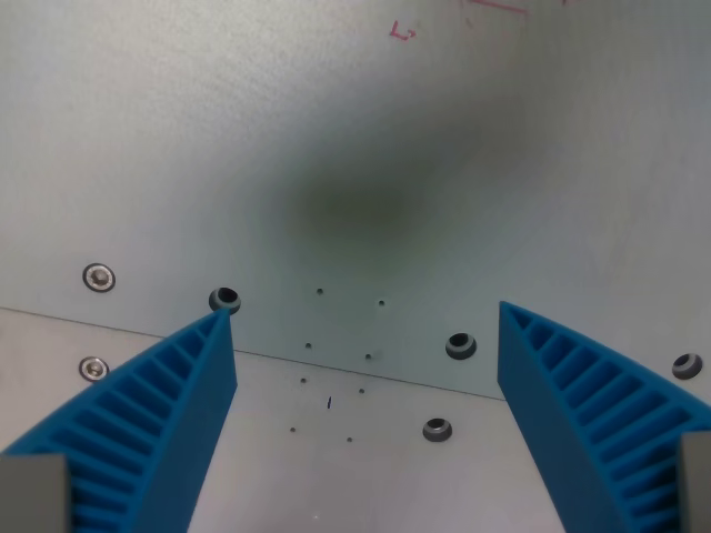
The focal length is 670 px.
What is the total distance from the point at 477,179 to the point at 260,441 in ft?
0.706

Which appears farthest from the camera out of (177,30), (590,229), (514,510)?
(514,510)

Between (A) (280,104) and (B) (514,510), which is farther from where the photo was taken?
(B) (514,510)

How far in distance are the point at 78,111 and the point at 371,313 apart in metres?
0.190

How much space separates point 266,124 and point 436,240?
0.366 feet

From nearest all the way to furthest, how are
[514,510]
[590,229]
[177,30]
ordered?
[177,30]
[590,229]
[514,510]

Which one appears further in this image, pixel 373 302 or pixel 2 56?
pixel 373 302

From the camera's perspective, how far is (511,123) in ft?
1.145

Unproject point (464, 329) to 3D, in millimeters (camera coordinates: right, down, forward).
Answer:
(64, 28, 401)

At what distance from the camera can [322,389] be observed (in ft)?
1.373

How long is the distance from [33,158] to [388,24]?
0.194m

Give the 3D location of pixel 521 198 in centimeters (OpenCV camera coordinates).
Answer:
(8.9, -4.5, 36.6)

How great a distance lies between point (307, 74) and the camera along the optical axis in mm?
337

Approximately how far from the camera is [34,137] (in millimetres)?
349

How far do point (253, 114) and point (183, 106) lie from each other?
0.115ft

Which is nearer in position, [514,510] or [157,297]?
[157,297]

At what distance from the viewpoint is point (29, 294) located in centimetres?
38.8

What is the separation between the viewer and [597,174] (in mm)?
361

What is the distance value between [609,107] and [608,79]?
14mm

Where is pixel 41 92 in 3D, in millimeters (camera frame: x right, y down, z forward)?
(-157, -95, 340)

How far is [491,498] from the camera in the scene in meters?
0.458

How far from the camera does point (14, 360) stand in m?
0.406

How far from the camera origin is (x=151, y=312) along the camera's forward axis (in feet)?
1.291
